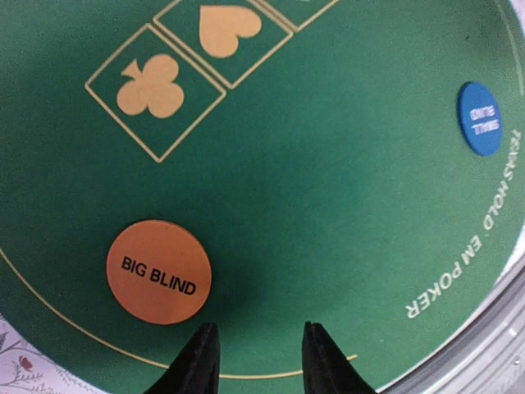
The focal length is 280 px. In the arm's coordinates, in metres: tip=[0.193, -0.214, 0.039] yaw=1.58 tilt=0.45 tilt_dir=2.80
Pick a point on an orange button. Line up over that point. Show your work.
Orange button: at (159, 270)
Going straight down, the gripper lands at: (250, 303)
Offset right in the image ≈ -0.041 m
Offset up in the image ≈ 0.017 m
Image right, in the arm's axes = (cos(yaw), sin(yaw)) = (cos(1.58), sin(1.58)) = (-0.009, 1.000)
Image up, in the arm's axes = (-sin(yaw), cos(yaw)) = (-1.000, -0.009)
Move = offset right * image right + offset up * image up = -0.041 * (-0.009, 1.000) + 0.017 * (-1.000, -0.009) = (-0.017, -0.041) m
New position = tip + move = (0.193, -0.214) + (-0.017, -0.041) = (0.176, -0.255) m
Length of the move = sqrt((-0.017)^2 + (-0.041)^2) = 0.044 m
Lined up before the move (within 0.02 m)? 0.044 >= 0.02, so no
